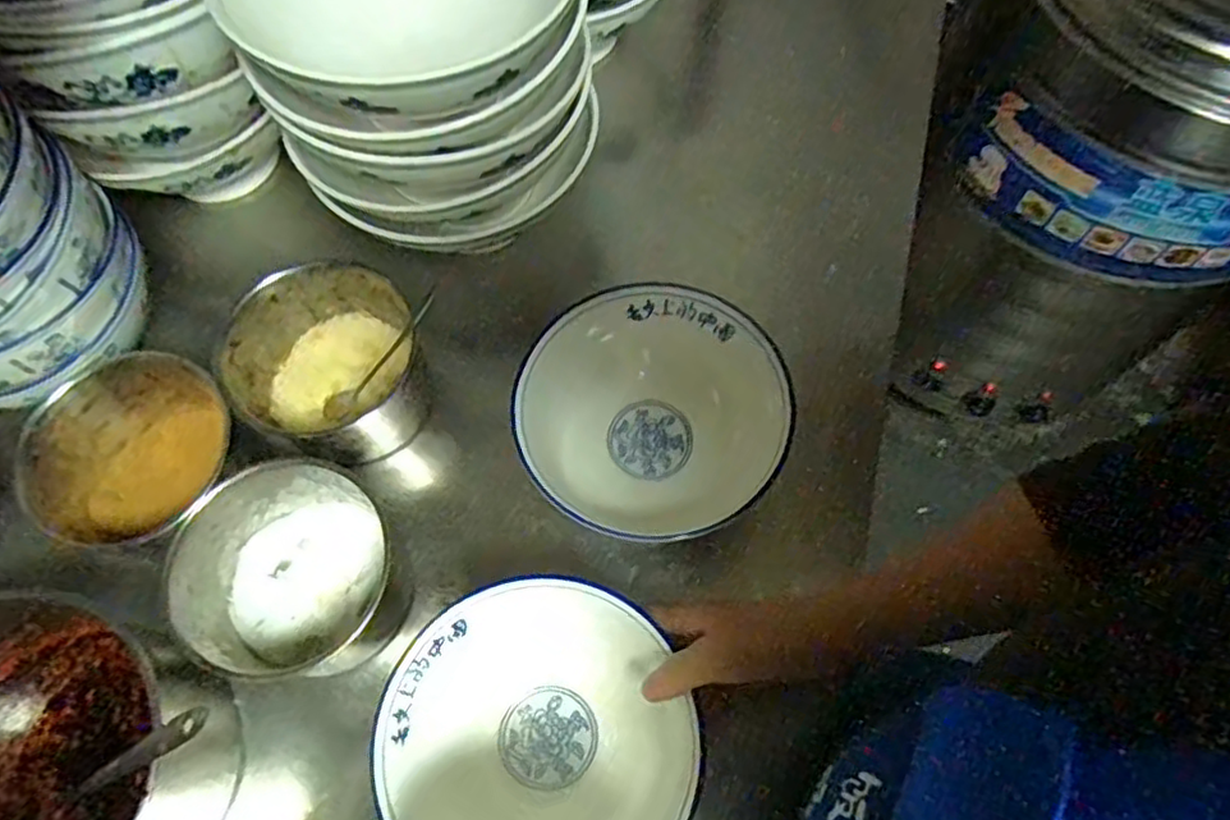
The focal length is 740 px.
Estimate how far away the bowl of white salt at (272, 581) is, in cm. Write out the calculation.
Opposite edges: (164, 588), (410, 588)
Physical size ≈ 18.0 cm
Size in the image = 410 − 164 = 246 px
Distance from the camera = focal length × physical size ÷ size in the image = 740 × 18.0 ÷ 246 = 54.1 cm
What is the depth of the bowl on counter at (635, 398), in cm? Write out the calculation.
Opposite edges: (510, 412), (794, 412)
Physical size ≈ 22.2 cm
Size in the image = 794 − 510 = 284 px
Distance from the camera = focal length × physical size ÷ size in the image = 740 × 22.2 ÷ 284 = 57.8 cm
